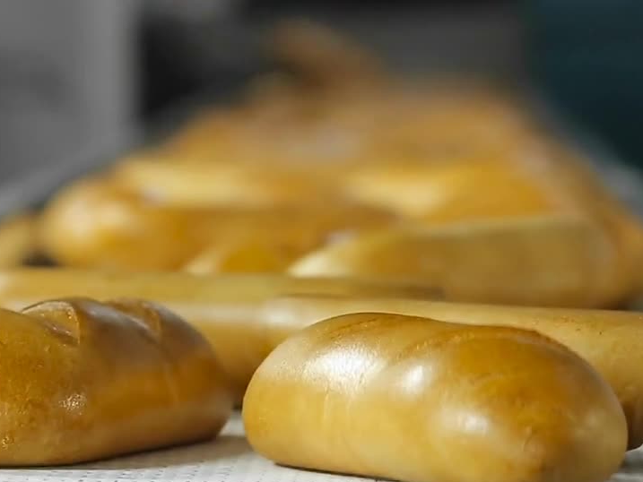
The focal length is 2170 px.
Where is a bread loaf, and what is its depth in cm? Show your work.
Location: (436, 407)
Opposite edges: (250, 386), (625, 427)
Size in the image = √((625 - 250)² + (427 - 386)²) = 377 px
Real size ≈ 21.0 cm
Distance = focal length × real size / size in the image = 2170 × 21.0 / 377 = 120.9 cm
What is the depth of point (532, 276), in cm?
162.1
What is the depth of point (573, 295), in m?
1.66
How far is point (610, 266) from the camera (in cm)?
168.3
